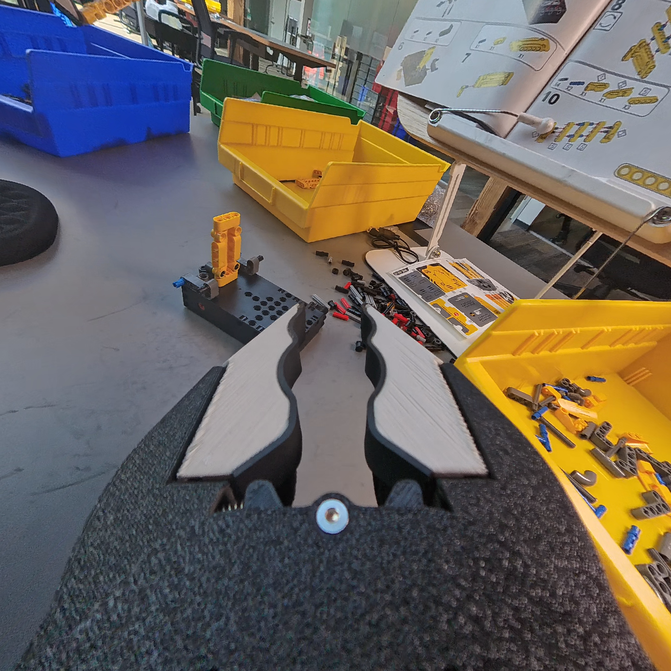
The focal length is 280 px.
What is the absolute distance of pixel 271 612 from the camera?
0.134ft

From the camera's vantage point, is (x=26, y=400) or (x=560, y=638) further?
(x=26, y=400)

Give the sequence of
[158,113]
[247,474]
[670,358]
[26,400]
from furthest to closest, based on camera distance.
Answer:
[158,113] → [670,358] → [26,400] → [247,474]

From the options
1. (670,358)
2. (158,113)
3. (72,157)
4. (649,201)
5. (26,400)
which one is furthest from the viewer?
(158,113)

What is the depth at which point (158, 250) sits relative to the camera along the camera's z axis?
284 millimetres

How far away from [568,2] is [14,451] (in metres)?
0.452

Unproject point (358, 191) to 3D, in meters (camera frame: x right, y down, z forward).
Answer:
(0.029, -0.183, 0.357)

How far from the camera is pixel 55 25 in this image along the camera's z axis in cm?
44.6

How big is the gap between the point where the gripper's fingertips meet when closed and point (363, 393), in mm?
100

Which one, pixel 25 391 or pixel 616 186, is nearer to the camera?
pixel 25 391

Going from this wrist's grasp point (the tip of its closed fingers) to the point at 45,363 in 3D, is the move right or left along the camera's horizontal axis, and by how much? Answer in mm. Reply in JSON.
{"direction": "left", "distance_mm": 185}

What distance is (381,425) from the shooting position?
2.91 inches

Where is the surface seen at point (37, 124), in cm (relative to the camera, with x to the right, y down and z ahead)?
(-33.7, -23.9, 31.9)

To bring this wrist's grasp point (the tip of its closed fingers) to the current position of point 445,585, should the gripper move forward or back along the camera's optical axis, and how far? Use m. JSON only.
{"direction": "back", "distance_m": 0.109}

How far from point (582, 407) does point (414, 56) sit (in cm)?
38.8

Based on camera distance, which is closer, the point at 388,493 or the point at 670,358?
the point at 388,493

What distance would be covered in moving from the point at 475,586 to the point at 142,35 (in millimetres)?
2758

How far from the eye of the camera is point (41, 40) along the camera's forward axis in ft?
1.428

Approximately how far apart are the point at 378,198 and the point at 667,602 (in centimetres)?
44.4

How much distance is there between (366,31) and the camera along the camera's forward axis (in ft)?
13.739

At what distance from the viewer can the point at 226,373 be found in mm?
90

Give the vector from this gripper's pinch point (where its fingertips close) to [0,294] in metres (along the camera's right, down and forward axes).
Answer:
(-0.243, -0.016, 0.052)

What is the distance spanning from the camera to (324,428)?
0.653ft

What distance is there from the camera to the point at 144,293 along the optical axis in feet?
0.786

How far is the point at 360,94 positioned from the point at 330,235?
5.699 metres

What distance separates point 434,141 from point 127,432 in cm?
35.6

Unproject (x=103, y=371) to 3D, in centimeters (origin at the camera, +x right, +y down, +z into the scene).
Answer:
(-15.3, 2.4, 18.5)
